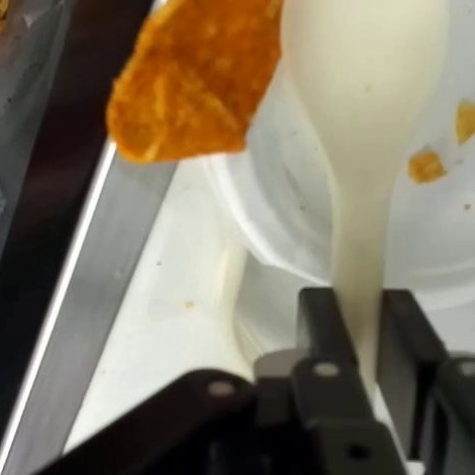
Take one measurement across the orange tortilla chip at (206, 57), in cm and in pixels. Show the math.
Physical span: about 3.1 cm
Edge pixels: (142, 31), (269, 82)
Apparent span = sqrt((269 - 142)^2 + (82 - 31)^2) = 137 px
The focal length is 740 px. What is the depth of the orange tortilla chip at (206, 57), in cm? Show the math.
Depth = focal length * physical span / apparent span = 740 * 3.1 / 137 = 16.7 cm
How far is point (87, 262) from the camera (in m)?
0.188
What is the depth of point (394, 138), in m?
0.168
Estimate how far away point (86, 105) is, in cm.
18.6
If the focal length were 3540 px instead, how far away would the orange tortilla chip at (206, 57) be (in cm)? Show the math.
Depth = focal length * physical span / apparent span = 3540 * 3.1 / 137 = 80.1 cm
